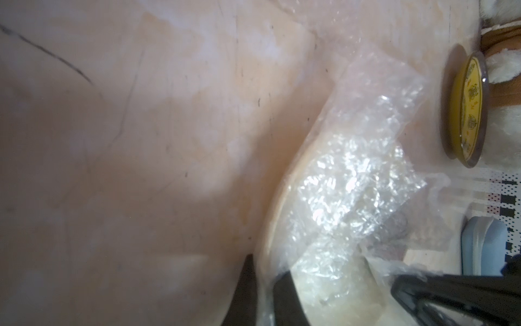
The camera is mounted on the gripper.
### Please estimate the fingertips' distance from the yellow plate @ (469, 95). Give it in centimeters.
About 33.9 cm

